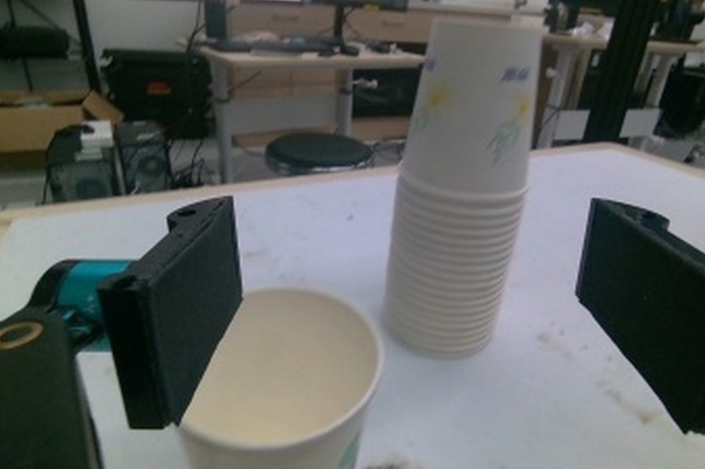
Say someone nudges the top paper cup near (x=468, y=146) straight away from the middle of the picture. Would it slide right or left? right
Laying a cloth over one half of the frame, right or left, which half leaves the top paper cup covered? right
